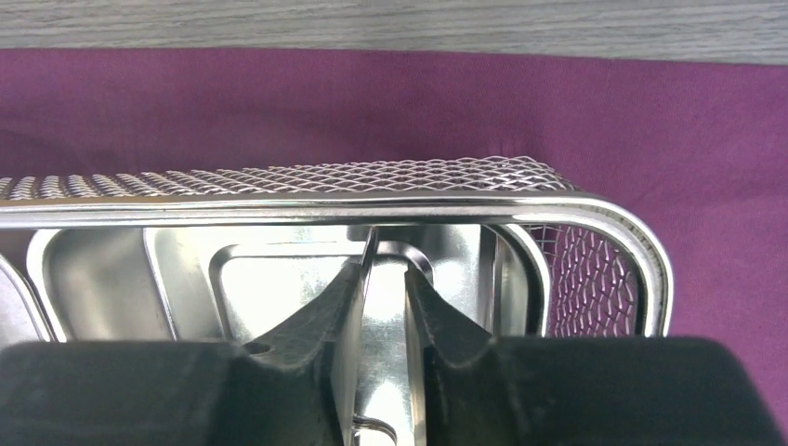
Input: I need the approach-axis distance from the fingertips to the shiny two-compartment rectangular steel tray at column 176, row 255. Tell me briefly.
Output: 0.017 m in the pointing direction.
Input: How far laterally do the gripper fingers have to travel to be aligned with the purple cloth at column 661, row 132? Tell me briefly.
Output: Probably 0.097 m to the right.
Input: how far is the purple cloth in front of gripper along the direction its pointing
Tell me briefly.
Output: 0.031 m from the fingertips.
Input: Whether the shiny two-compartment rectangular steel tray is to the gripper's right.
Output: no
